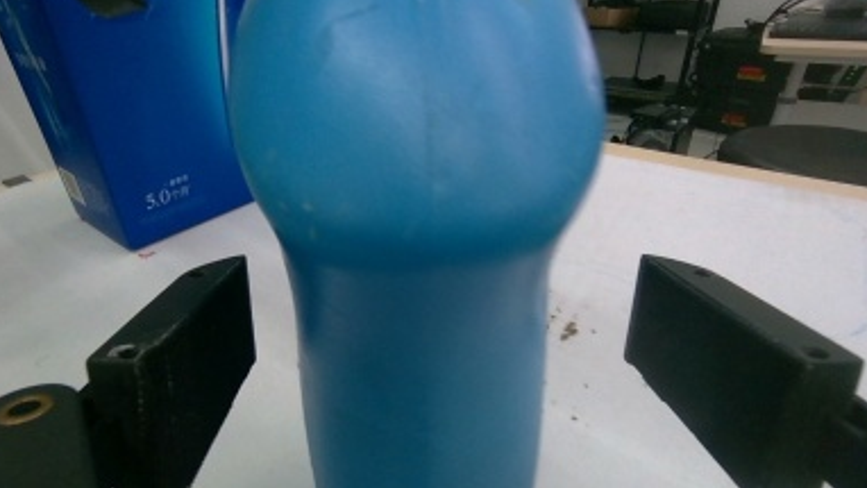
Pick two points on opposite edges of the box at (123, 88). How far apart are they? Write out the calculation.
Physical span ~ 13.8 cm
Endpoints: (38, 126), (224, 45)
Span in the image = sqrt((224 - 38)**2 + (126 - 45)**2) = 203 px
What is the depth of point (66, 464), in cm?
5.2
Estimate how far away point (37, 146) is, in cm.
154.2
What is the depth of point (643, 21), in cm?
258.2
